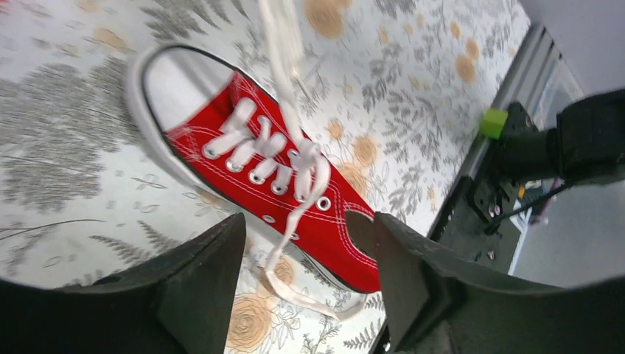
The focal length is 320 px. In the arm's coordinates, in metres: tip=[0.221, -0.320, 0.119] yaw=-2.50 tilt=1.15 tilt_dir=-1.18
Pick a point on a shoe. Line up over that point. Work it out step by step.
Shoe: at (295, 184)
Where the gripper would land: (242, 231)
Error right in the picture ≈ 0.011 m
Error up in the picture ≈ 0.025 m
Picture right, in the arm's axes = (cos(yaw), sin(yaw)) = (cos(-2.50), sin(-2.50)) = (-0.801, -0.598)
Picture up, in the arm's axes = (-sin(yaw), cos(yaw)) = (0.598, -0.801)
Move = error right × picture right + error up × picture up = 0.011 × (-0.801, -0.598) + 0.025 × (0.598, -0.801) = (0.006, -0.027) m
Target = tip + move = (0.221, -0.320) + (0.006, -0.027) = (0.227, -0.347) m
Length of the move = √(0.006² + (-0.027)²) = 0.028 m
Lined up already (within 0.02 m)? 0.028 ≥ 0.02, so no
